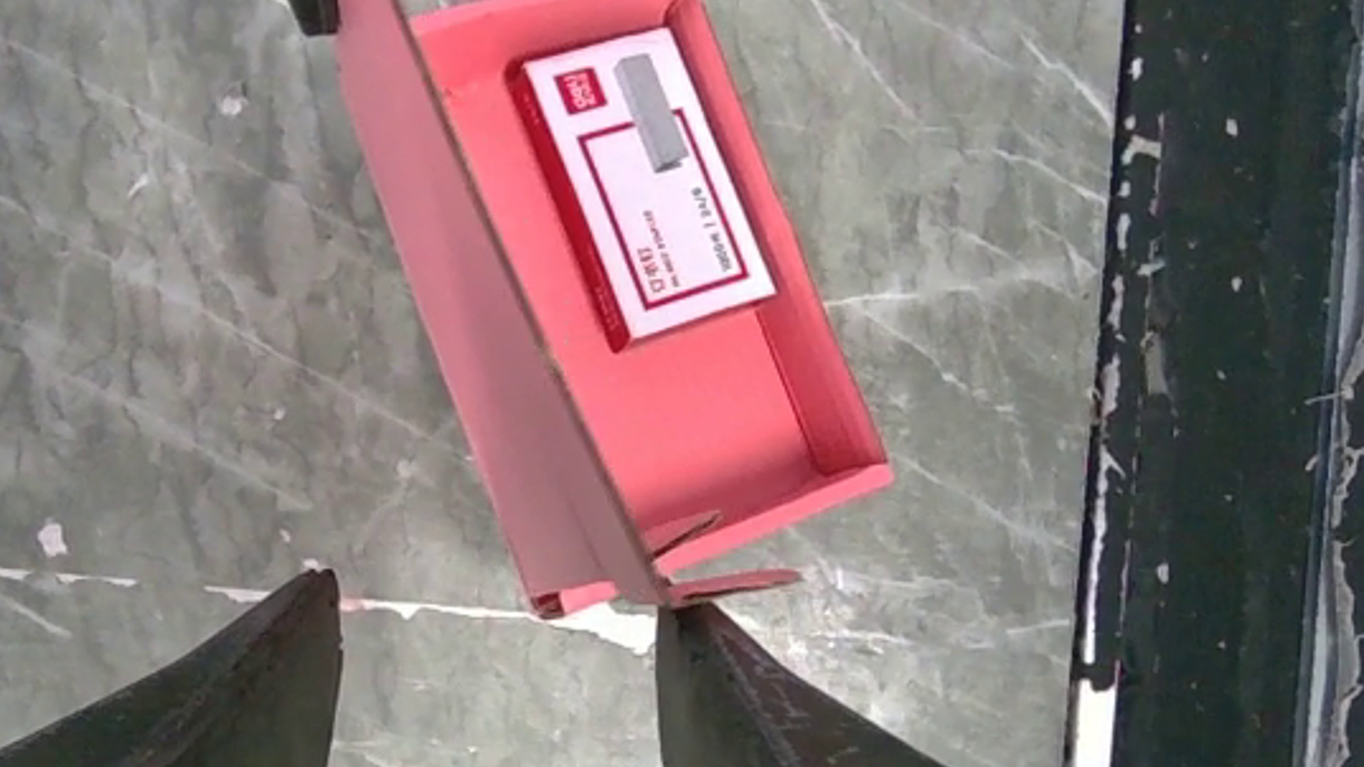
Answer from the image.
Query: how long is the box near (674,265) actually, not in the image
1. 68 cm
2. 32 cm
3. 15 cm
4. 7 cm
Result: 4.
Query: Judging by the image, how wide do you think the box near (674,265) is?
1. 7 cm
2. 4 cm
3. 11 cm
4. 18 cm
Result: 2.
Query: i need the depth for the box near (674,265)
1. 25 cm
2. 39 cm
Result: 1.
